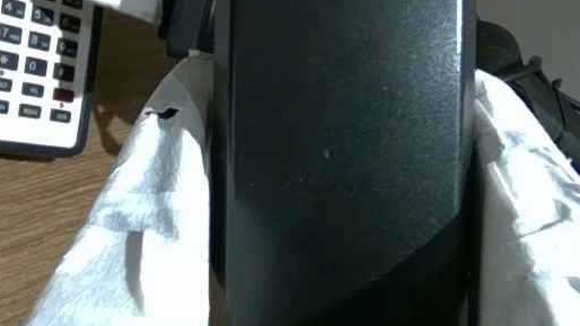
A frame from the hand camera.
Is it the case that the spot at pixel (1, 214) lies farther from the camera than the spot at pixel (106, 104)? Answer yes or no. No
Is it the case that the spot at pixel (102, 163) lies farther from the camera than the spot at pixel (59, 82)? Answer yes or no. Yes
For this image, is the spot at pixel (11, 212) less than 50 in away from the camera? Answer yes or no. Yes
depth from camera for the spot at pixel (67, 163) 19.7 in
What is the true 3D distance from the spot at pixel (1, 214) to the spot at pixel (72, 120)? 2.9 in
